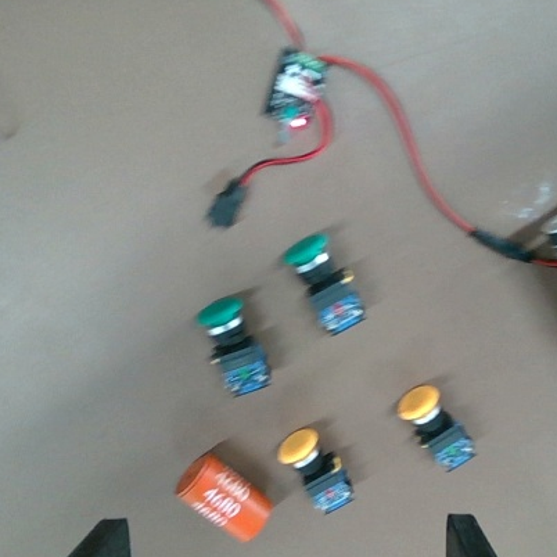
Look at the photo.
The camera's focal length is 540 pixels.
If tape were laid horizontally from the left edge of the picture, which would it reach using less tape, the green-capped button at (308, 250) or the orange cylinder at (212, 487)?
The orange cylinder.
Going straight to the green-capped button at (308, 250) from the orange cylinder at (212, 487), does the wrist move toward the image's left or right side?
Right.
